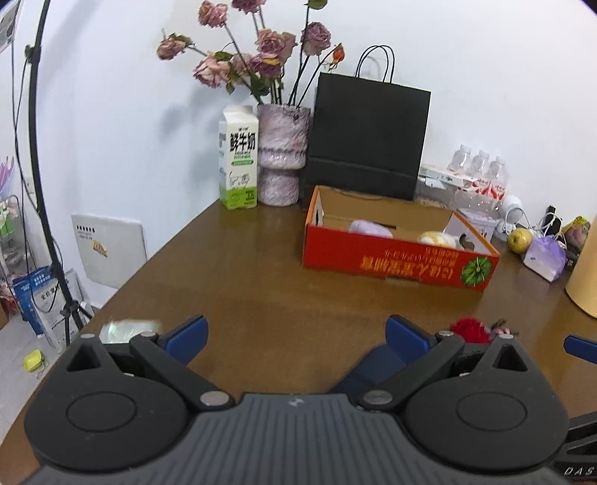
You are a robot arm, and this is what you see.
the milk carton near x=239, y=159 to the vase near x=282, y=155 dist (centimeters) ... 9
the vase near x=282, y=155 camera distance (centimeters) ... 59
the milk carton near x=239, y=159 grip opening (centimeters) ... 9
